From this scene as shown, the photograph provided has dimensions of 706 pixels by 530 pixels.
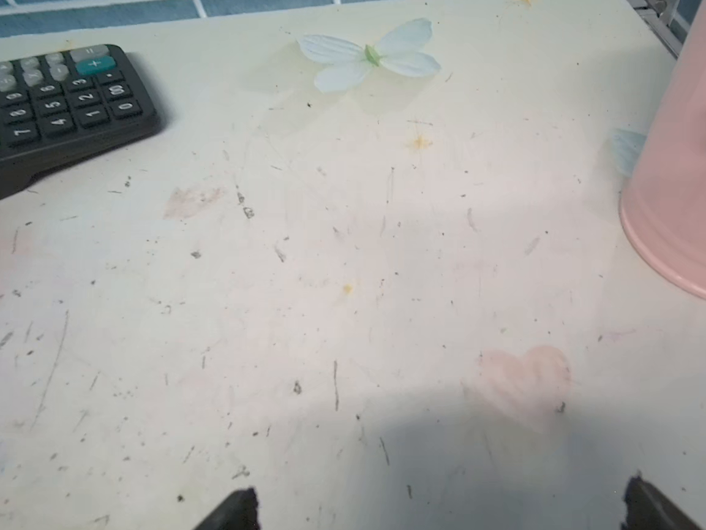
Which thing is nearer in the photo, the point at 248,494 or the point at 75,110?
the point at 248,494

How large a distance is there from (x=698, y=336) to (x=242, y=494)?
17.5 centimetres

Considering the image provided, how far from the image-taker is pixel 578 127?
235mm

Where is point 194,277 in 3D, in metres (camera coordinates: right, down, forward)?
(-0.073, 0.006, 0.217)

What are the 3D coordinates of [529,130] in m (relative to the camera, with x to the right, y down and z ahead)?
(0.110, -0.077, 0.240)

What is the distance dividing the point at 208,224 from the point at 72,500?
12.2 cm

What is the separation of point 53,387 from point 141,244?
0.235ft

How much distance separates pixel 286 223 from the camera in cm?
22.8

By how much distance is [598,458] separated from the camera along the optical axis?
0.132 m

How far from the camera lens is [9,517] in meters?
0.167

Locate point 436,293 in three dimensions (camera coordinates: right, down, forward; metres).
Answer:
(0.039, 0.012, 0.185)

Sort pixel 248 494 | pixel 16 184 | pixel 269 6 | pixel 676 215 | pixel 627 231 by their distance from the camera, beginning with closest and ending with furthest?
pixel 248 494 < pixel 676 215 < pixel 627 231 < pixel 16 184 < pixel 269 6

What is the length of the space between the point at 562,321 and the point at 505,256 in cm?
4.0

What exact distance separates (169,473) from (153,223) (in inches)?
5.03

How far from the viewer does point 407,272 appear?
195 millimetres

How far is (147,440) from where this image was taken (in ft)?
0.566

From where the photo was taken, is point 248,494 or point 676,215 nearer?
point 248,494

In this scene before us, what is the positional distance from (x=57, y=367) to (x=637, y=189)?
0.871ft

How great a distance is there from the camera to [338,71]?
31.2 centimetres

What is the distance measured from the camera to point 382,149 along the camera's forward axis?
25.1cm

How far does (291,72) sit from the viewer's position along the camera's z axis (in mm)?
322

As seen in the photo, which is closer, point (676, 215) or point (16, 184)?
point (676, 215)

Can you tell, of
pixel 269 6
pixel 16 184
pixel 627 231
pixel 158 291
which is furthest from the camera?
pixel 269 6
